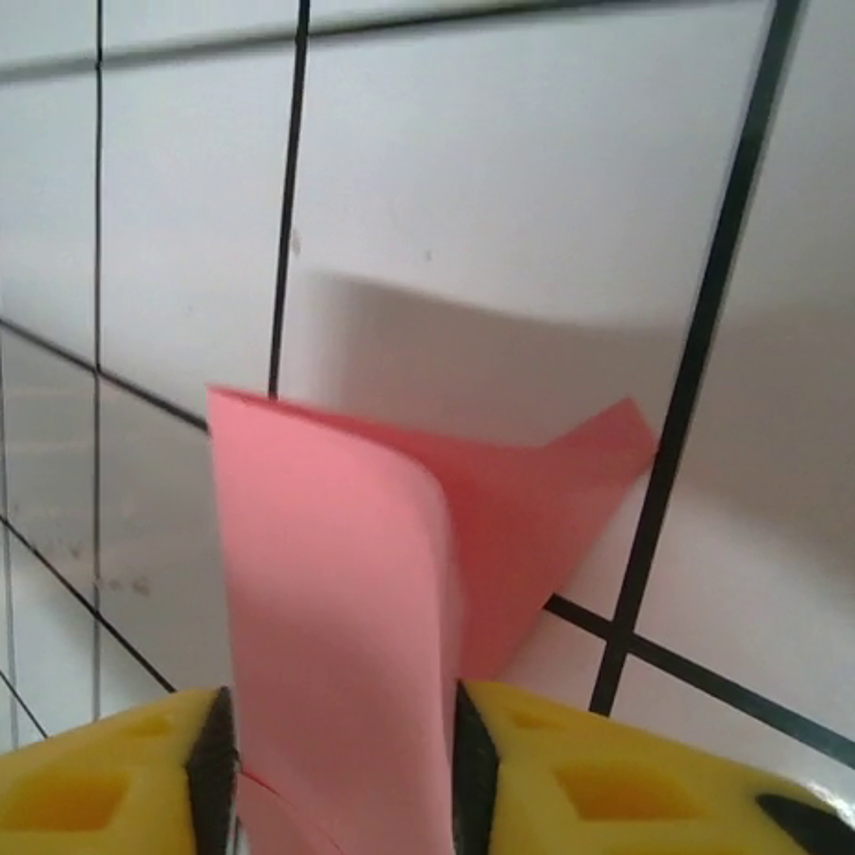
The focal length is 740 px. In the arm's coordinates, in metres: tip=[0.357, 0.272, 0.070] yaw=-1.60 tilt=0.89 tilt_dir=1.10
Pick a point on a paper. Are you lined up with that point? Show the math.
Paper: pixel (325, 594)
Where the gripper would land if it went straight down: (581, 610)
Error right in the image ≈ -0.032 m
Error up in the image ≈ 0.003 m
Image right, in the arm's axes = (cos(yaw), sin(yaw)) = (cos(-1.60), sin(-1.60)) = (-0.029, -1.000)
Image up, in the arm's axes = (-sin(yaw), cos(yaw)) = (1.000, -0.029)
Move = error right × image right + error up × image up = -0.032 × (-0.029, -1.000) + 0.003 × (1.000, -0.029) = (0.004, 0.032) m
Target = tip + move = (0.357, 0.272) + (0.004, 0.032) = (0.361, 0.304) m
Length of the move = √(0.004² + 0.032²) = 0.032 m
Lined up (within 0.02 m)? 0.032 ≥ 0.02, so no
